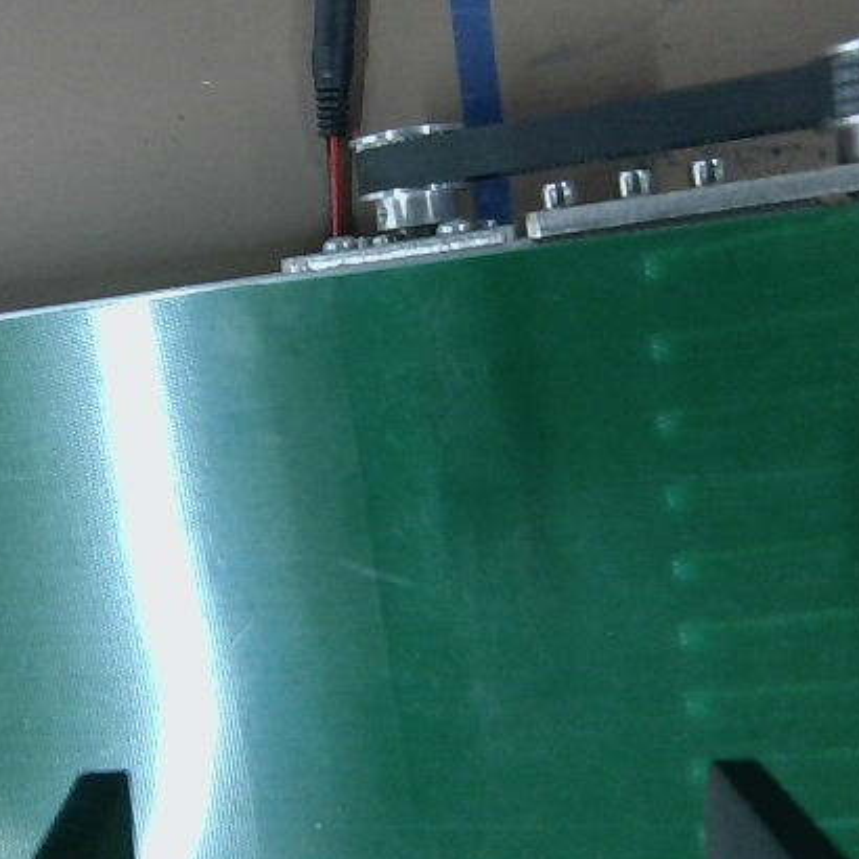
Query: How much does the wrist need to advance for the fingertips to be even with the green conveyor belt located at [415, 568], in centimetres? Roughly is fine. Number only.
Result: 5
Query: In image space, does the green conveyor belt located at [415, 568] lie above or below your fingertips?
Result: above
